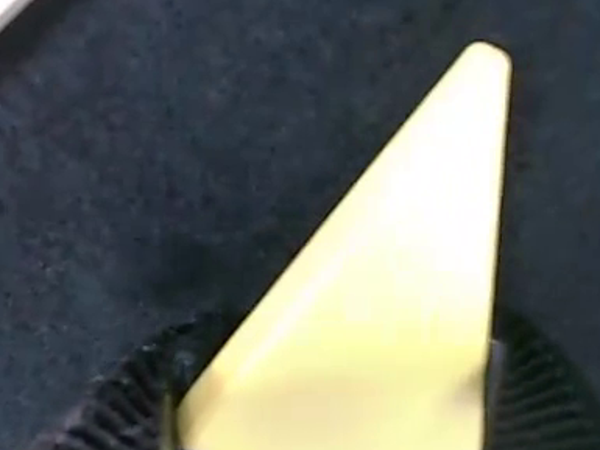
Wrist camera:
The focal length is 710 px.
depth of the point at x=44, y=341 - 4.9 inches
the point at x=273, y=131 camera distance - 4.0 inches
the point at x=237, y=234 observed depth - 4.3 inches
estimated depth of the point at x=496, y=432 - 3.7 inches
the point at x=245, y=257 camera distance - 4.4 inches
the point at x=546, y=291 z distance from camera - 4.4 inches
